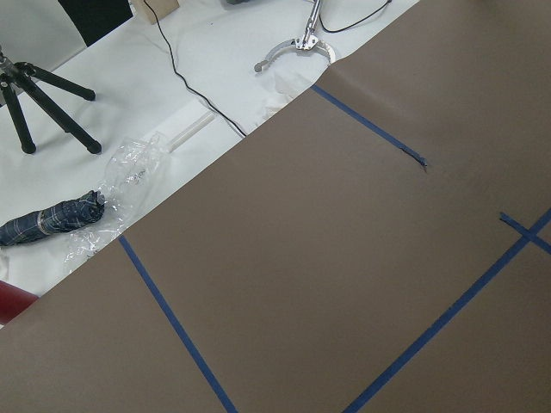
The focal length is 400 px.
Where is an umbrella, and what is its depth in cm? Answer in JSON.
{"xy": [70, 215], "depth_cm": 74.0}
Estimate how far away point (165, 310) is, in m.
0.546
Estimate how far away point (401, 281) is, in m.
0.493
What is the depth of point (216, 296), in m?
0.539
